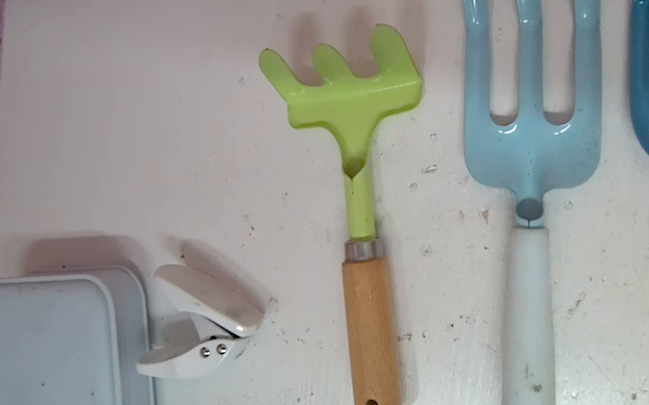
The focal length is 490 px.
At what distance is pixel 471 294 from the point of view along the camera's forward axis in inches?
9.34

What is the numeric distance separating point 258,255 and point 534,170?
15.3 cm

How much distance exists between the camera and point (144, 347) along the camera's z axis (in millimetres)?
308

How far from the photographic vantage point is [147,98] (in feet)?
1.012

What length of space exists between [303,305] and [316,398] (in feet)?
0.153

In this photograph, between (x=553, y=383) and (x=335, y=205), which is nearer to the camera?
(x=553, y=383)

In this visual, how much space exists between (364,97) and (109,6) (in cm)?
16.7

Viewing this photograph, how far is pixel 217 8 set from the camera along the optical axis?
286 millimetres

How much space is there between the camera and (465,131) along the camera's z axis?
228 millimetres

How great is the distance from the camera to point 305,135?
26.9cm

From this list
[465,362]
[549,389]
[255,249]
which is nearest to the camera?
[549,389]

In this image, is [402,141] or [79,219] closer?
[402,141]

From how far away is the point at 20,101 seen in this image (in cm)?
34.6

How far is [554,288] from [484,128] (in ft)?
0.260

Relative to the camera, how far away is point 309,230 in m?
0.272

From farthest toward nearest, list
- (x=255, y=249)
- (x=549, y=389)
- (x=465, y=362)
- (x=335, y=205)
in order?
(x=255, y=249) > (x=335, y=205) > (x=465, y=362) > (x=549, y=389)

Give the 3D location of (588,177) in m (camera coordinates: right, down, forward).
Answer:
(0.120, -0.010, 0.204)

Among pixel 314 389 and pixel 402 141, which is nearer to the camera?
pixel 402 141

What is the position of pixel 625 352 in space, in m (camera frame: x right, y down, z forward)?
(0.139, 0.066, 0.208)

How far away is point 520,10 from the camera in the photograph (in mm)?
213

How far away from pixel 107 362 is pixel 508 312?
207 mm

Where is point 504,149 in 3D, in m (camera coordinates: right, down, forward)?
(0.085, -0.024, 0.220)

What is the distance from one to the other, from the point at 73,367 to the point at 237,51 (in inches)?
6.93
